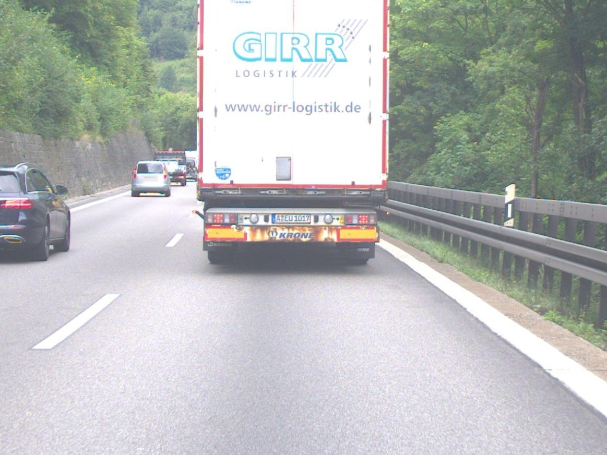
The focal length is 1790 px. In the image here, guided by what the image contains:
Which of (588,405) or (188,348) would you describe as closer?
(588,405)

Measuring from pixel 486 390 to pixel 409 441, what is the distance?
7.24ft

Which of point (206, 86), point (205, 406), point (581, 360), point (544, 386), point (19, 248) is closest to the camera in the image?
point (205, 406)

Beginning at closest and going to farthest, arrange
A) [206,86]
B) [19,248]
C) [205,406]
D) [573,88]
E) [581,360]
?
[205,406] < [581,360] < [206,86] < [19,248] < [573,88]

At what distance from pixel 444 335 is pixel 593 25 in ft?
91.8

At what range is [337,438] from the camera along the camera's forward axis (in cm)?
984

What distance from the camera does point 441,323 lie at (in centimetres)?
1691

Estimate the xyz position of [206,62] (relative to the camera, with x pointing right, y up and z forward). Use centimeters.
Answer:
(-125, 210, 2296)

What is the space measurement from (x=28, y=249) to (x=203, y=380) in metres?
13.7

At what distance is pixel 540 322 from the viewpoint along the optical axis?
17.3 m

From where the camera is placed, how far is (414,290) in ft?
68.8

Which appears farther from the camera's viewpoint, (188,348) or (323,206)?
(323,206)

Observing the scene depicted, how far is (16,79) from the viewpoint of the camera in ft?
170

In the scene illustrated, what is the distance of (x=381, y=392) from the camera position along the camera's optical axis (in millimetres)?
11805

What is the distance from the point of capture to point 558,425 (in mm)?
10335

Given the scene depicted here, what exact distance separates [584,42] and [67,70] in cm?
2656

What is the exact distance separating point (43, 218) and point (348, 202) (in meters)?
4.66

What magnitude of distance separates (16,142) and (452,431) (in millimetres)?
42135

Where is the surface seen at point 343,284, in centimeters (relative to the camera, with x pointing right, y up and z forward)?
(49, -70, 2190)

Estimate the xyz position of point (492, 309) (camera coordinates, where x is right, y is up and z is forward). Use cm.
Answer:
(196, -84, 1849)

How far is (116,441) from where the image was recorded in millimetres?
9681

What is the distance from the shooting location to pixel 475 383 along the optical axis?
40.1ft

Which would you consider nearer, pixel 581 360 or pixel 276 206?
pixel 581 360
